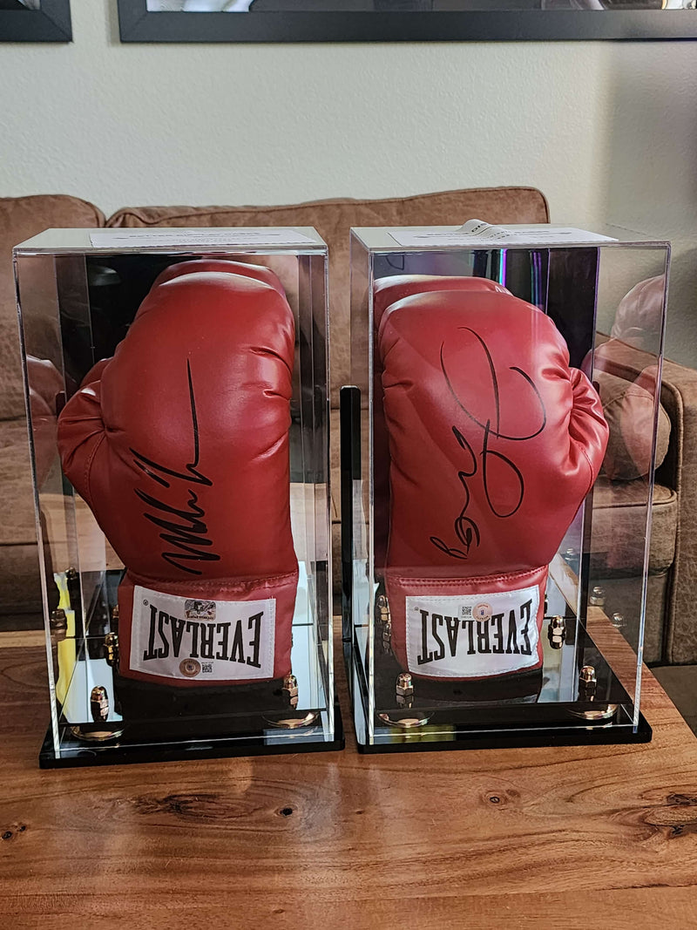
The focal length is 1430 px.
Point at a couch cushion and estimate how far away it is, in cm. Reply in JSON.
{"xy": [341, 224], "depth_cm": 197.6}
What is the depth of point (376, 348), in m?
0.969
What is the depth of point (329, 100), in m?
2.215
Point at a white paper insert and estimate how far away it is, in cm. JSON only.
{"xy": [499, 234], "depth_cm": 99.7}
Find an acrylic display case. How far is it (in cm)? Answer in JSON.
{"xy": [181, 492], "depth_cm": 96.3}
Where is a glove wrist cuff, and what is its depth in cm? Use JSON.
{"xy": [468, 624], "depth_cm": 101.8}
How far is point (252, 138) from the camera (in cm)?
222.0
